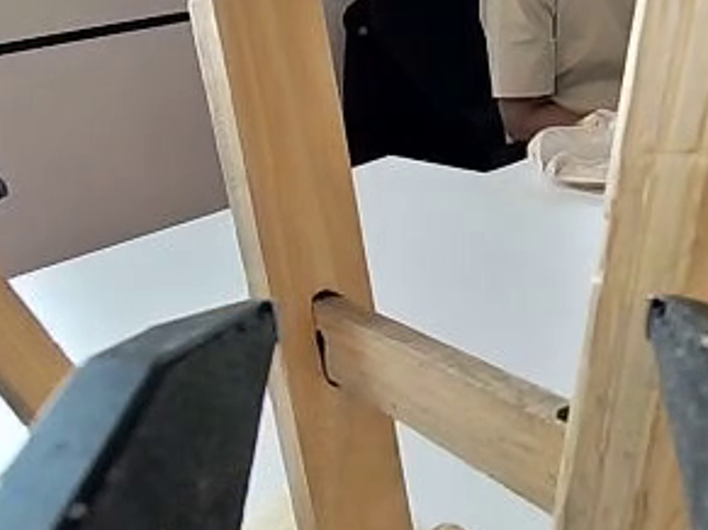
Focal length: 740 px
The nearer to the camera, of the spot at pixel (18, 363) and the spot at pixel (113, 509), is the spot at pixel (113, 509).
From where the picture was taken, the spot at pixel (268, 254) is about 21.9 cm away.
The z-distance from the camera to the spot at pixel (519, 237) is 61.4 cm.
